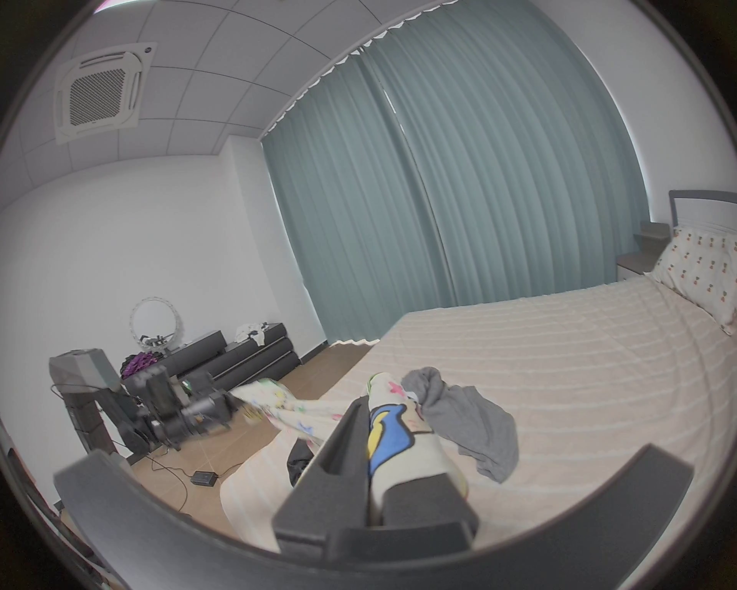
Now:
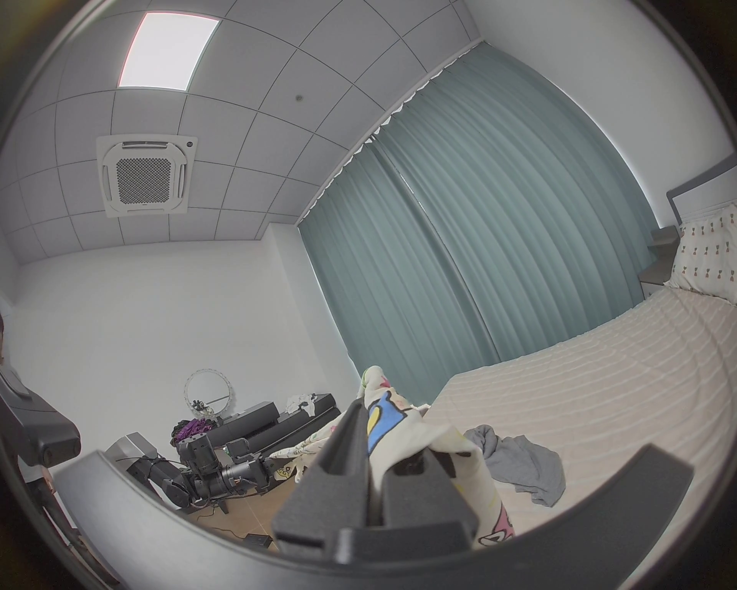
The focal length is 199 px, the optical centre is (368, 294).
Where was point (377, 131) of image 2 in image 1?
[367, 44]
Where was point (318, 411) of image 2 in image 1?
[267, 340]
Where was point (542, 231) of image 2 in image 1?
[528, 181]
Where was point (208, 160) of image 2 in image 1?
[166, 65]
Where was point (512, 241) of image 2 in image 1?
[493, 183]
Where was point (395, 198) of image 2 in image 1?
[373, 115]
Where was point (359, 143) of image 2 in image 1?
[344, 53]
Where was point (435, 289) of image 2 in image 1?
[402, 220]
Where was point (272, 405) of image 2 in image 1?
[219, 333]
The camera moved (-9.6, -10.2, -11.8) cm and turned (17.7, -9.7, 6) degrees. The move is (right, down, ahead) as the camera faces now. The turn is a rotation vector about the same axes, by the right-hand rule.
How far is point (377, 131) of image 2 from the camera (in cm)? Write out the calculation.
In image 1: (367, 44)
Lens distortion: too large to triangulate
Estimated depth ≈ 181.0 cm
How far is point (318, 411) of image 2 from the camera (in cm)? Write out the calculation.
In image 1: (267, 340)
Lens distortion: too large to triangulate
Estimated depth ≈ 193.2 cm
